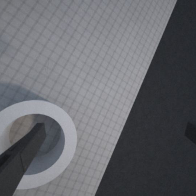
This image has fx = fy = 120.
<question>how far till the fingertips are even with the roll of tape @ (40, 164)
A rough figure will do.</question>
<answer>6 centimeters.</answer>
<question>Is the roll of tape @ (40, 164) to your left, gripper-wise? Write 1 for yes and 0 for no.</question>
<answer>1</answer>
